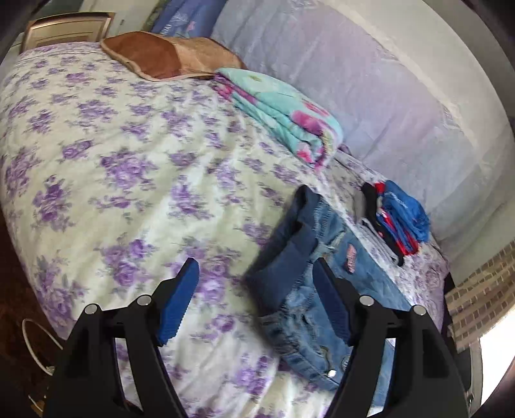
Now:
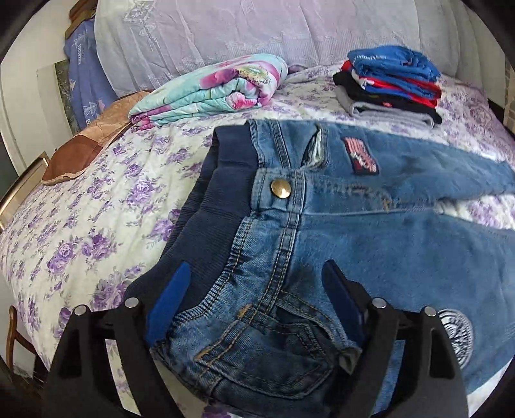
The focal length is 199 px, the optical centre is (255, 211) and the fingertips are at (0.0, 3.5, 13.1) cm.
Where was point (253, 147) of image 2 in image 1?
[313, 215]
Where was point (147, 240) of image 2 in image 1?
[241, 233]
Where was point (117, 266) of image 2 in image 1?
[210, 235]
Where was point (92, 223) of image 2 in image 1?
[171, 162]
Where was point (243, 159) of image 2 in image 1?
[310, 221]
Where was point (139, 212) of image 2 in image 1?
[225, 195]
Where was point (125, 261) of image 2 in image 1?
[218, 236]
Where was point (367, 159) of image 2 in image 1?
[352, 264]
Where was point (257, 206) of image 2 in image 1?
[312, 260]
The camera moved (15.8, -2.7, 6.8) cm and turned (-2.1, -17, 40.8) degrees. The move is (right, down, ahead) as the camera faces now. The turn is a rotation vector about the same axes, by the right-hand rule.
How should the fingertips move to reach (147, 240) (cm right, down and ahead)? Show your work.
In image 1: (241, 233)
Lens distortion: too large to triangulate
Depth ≈ 16.0 cm
Right of the camera ≈ -9.8 cm
Down from the camera ≈ 2.6 cm
Offset = (right, down, depth) - fingertips = (-9.8, 2.6, 16.0) - (0.0, 3.5, 13.1) = (-9.8, -0.9, 2.9) cm
Is that point where the fingertips would close? no
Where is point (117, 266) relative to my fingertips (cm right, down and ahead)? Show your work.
In image 1: (210, 235)
Lens distortion: too large to triangulate
Depth ≈ 14.1 cm
Right of the camera ≈ -12.3 cm
Down from the camera ≈ 4.9 cm
Offset = (right, down, depth) - fingertips = (-12.3, 4.9, 14.1) - (0.0, 3.5, 13.1) = (-12.3, 1.4, 1.0) cm
Is that point where the fingertips would close? no
